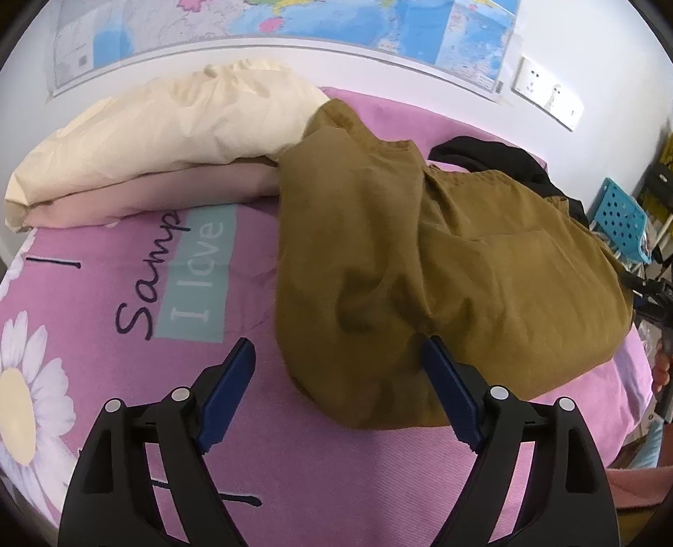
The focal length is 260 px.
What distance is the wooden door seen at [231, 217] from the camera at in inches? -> I don't see the wooden door anywhere in the frame.
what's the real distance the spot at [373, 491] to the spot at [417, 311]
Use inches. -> 3.8 inches
